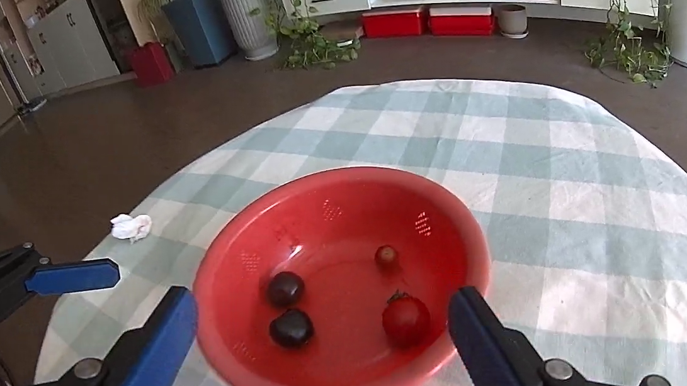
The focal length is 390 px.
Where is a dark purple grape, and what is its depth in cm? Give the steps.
Location: (289, 329)
Edge pixels: (275, 342), (309, 317)
Size in pixels = √((309 − 275)² + (342 − 317)²) = 42 px
Actual size ≈ 2.9 cm
Depth = focal length × actual size / size in pixels = 390 × 2.9 / 42 = 26.9 cm
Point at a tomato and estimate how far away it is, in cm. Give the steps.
Location: (405, 315)
Edge pixels: (384, 329), (427, 309)
Size in pixels = √((427 − 384)² + (329 − 309)²) = 47 px
Actual size ≈ 3.1 cm
Depth = focal length × actual size / size in pixels = 390 × 3.1 / 47 = 25.7 cm
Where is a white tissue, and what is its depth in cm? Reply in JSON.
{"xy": [125, 227], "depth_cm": 39.6}
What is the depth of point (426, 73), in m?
1.634
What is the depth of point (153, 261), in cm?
37.2
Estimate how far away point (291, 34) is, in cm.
211.4
